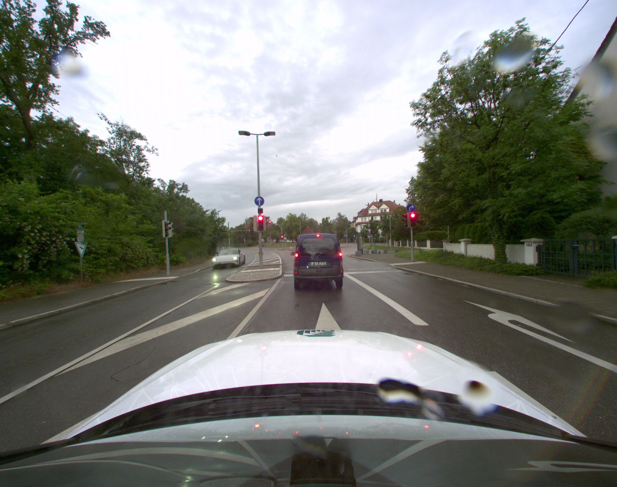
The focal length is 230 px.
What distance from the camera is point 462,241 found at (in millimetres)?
12754

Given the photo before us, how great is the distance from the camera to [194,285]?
376 inches

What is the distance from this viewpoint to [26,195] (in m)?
9.31

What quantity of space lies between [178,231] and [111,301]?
1397 centimetres

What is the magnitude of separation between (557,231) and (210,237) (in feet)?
111

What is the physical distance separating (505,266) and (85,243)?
736 inches

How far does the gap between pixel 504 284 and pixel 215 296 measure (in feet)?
28.8

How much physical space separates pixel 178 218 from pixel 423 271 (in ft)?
64.6

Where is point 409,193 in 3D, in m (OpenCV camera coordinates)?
(18.33, -9.12, 43.67)

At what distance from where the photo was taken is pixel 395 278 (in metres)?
9.37

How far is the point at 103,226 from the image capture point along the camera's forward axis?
13762 millimetres

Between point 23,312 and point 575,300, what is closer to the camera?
point 575,300

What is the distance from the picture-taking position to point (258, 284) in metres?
8.57

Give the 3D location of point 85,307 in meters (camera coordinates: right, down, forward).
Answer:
(-6.68, 1.90, 6.77)

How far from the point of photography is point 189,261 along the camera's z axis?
22627mm

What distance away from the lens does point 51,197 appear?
36.6ft

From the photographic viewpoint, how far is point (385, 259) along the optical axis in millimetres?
18018

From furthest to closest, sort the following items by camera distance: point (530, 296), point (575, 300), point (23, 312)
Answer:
point (23, 312) → point (530, 296) → point (575, 300)

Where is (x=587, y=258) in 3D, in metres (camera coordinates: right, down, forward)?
(9.93, 0.58, 8.34)

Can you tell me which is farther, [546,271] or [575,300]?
[546,271]

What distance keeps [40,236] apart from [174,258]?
1043cm

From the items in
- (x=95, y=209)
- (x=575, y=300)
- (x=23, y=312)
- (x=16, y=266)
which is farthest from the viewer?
(x=95, y=209)

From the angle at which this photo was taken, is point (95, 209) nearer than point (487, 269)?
No
